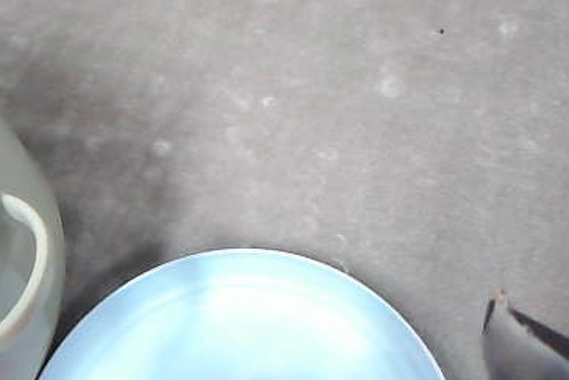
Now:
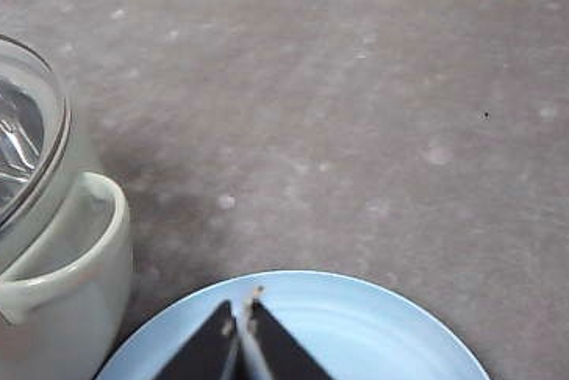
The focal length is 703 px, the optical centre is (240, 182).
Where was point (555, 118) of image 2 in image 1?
[515, 36]
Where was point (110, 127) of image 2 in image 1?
[22, 47]
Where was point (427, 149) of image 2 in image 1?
[378, 77]
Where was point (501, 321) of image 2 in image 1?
[452, 288]
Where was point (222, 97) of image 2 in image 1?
[149, 7]
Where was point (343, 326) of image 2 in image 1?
[292, 303]
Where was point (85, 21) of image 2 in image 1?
out of view
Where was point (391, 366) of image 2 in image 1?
[343, 347]
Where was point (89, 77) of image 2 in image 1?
out of view
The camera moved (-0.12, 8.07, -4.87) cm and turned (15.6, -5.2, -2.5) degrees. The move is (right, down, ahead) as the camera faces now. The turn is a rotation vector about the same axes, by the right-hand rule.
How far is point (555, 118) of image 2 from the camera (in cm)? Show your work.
In image 1: (515, 36)
Lens distortion: small
Without the rotation = (515, 36) rotated by (-15.6, 5.2, 2.5) degrees = (588, 241)
Parallax in y = 241 - 118 = 123 px
Pixels from centre = 241 - 182 = 59 px
Depth = (focal length × move down - pixels from centre × move ahead) / parallax = (703 × 8.07 - 59 × (-4.87)) / 123 = (5673.21 - (-287.33)) / 123 = 5960.54 / 123 = 48.5 cm
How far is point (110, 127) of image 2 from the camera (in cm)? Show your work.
In image 1: (22, 47)
Lens distortion: small
Without the rotation = (22, 47) rotated by (-15.6, 5.2, 2.5) degrees = (95, 233)
Parallax in y = 233 - 127 = 106 px
Pixels from centre = 233 - 182 = 51 px
Depth = (focal length × move down - pixels from centre × move ahead) / parallax = (703 × 8.07 - 51 × (-4.87)) / 106 = (5673.21 - (-248.37)) / 106 = 5921.58 / 106 = 55.9 cm
